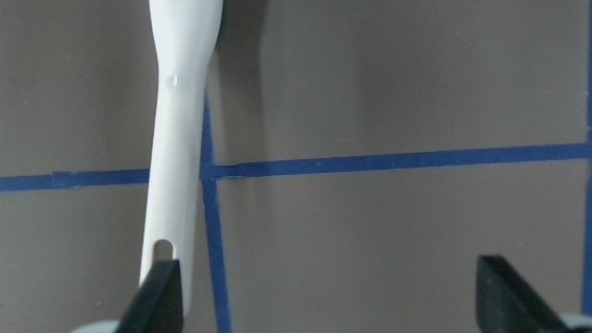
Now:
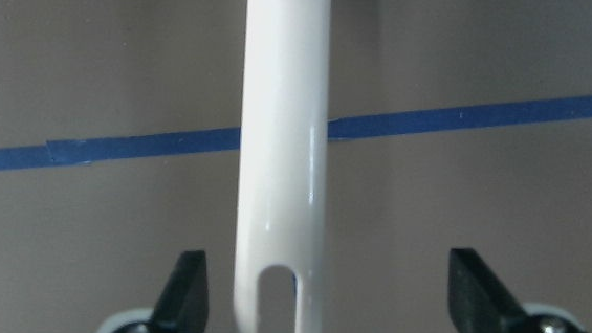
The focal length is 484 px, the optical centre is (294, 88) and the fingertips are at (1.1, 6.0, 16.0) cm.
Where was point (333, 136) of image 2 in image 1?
[234, 175]
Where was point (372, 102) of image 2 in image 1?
[259, 153]
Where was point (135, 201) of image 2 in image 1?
[106, 214]
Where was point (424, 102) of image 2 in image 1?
[293, 154]
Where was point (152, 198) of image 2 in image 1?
[117, 212]
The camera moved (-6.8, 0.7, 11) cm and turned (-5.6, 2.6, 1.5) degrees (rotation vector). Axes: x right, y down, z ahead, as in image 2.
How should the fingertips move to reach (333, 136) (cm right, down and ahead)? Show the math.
In image 1: (234, 175)
Lens distortion: small
With the camera's turn undone = (234, 175) rotated by (5.6, -2.6, -1.5) degrees = (214, 129)
Shift in x = 214 − 333 = -119 px
Pixels from centre = 214 − 294 = -80 px
Depth = (focal length × move right − pixels from centre × move ahead) / shift = (484 × (-6.8) − (-80) × 11) / (-119) = (-3291.2 − (-880)) / (-119) = -2411.2 / (-119) = 20.3 cm
Right of the camera = (x − centre x) × depth / focal length = (333 − 294) × 20.3 / 484 = 1.6 cm
Down from the camera = (y − centre y) × depth / focal length = (136 − 88) × 20.3 / 484 = 2.0 cm
From the fingertips = (right, down, depth) − fingertips = (1.6, 2.0, 20.3) − (1.1, 6.0, 16.0) = (0.5, -4.0, 4.3) cm
Is that point where the fingertips would close? no
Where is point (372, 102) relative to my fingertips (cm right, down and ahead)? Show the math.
In image 1: (259, 153)
Lens distortion: small
With the camera's turn undone = (259, 153) rotated by (5.6, -2.6, -1.5) degrees = (238, 107)
Shift in x = 238 − 372 = -134 px
Pixels from centre = 238 − 294 = -56 px
Depth = (focal length × move right − pixels from centre × move ahead) / shift = (484 × (-6.8) − (-56) × 11) / (-134) = (-3291.2 − (-616)) / (-134) = -2675.2 / (-134) = 20.0 cm
Right of the camera = (x − centre x) × depth / focal length = (372 − 294) × 20.0 / 484 = 3.2 cm
Down from the camera = (y − centre y) × depth / focal length = (102 − 88) × 20.0 / 484 = 0.6 cm
From the fingertips = (right, down, depth) − fingertips = (3.2, 0.6, 20.0) − (1.1, 6.0, 16.0) = (2.1, -5.4, 4.0) cm
Is that point where the fingertips would close? no
